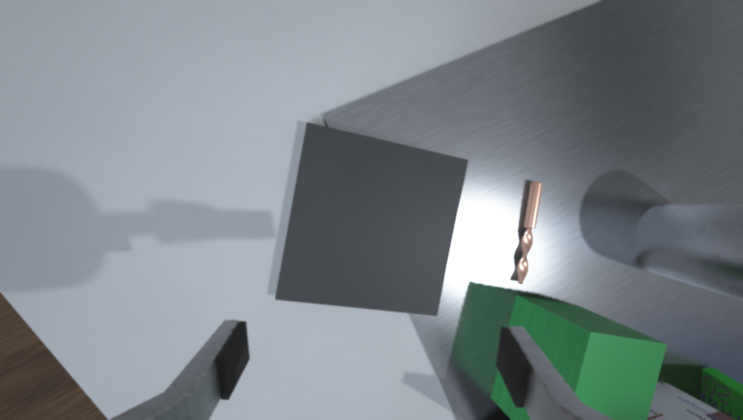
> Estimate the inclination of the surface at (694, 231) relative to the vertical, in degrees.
Approximately 3 degrees
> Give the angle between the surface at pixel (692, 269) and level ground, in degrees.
Approximately 87 degrees
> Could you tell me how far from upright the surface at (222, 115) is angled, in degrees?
Approximately 90 degrees
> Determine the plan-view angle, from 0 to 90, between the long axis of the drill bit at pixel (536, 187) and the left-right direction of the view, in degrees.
Approximately 82 degrees
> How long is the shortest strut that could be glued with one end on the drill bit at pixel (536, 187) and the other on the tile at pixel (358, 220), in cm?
Approximately 4.9 cm
